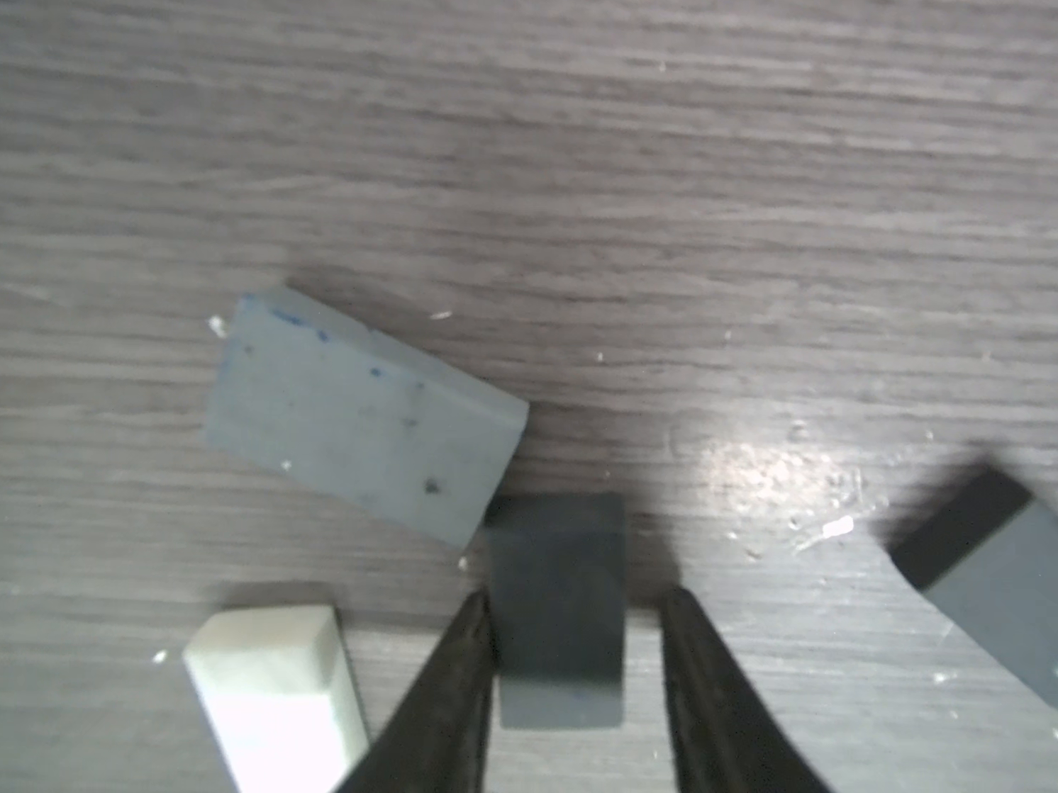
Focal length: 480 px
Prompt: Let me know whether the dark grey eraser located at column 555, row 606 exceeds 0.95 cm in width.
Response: Yes.

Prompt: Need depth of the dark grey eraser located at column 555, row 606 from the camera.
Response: Around 79 mm.

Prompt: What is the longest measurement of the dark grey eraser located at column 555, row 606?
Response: Around 41 mm, longest side.

